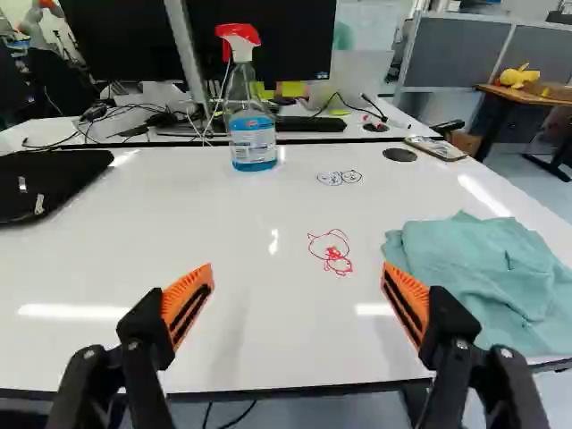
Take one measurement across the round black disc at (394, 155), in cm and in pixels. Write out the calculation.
True span ~ 9.1 cm
Opposite edges: (382, 155), (416, 155)
Span in the image = 416 - 382 = 34 px
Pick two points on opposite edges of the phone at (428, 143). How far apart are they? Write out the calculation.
True span ~ 16.7 cm
Opposite edges: (409, 135), (463, 158)
Span in the image = sqrt((463 - 409)**2 + (158 - 135)**2) = 59 px
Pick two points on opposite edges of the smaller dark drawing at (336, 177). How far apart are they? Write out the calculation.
True span ~ 10.4 cm
Opposite edges: (318, 180), (361, 175)
Span in the image = sqrt((361 - 318)**2 + (180 - 175)**2) = 43 px
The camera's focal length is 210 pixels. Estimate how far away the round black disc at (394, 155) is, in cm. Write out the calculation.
Distance = focal length * true span / span in the image = 210 * 9.1 / 34 = 56.2 cm
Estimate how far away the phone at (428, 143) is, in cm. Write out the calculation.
Distance = focal length * true span / span in the image = 210 * 16.7 / 59 = 59.4 cm
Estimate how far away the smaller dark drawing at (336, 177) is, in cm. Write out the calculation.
Distance = focal length * true span / span in the image = 210 * 10.4 / 43 = 50.8 cm
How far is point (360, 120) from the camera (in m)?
0.822
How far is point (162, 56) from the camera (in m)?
0.531
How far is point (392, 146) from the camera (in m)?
0.638
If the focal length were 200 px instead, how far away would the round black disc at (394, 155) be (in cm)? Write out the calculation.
Distance = focal length * true span / span in the image = 200 * 9.1 / 34 = 53.5 cm
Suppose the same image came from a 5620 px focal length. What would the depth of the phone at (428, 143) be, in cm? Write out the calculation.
Distance = focal length * true span / span in the image = 5620 * 16.7 / 59 = 1590.7 cm
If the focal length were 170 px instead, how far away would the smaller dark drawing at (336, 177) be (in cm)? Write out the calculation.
Distance = focal length * true span / span in the image = 170 * 10.4 / 43 = 41.1 cm
